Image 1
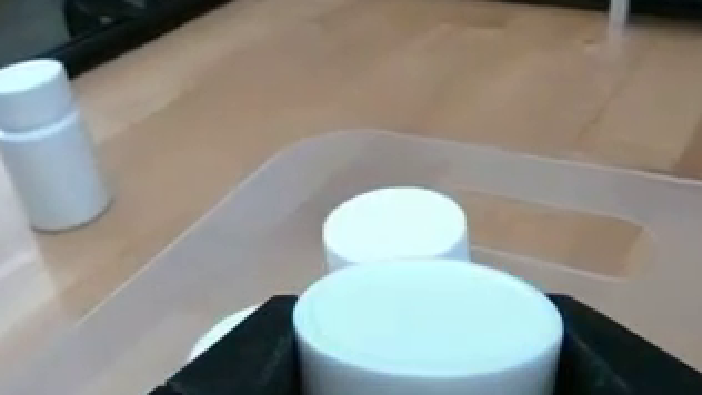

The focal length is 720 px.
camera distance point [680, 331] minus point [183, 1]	-0.33 meters
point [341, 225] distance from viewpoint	0.18 meters
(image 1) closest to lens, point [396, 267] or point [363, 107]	Point [396, 267]
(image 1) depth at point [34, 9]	3.74 meters
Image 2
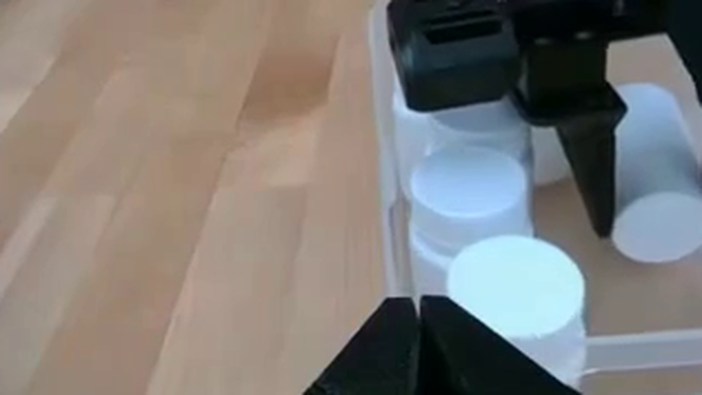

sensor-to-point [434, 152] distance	0.24 meters
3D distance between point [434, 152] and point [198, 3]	0.34 meters
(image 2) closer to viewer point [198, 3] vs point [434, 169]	Point [434, 169]
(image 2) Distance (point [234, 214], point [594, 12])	0.18 meters
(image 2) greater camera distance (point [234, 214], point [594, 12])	Point [234, 214]
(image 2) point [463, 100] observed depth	0.22 meters
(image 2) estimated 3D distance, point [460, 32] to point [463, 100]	0.02 meters
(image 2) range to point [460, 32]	0.22 meters
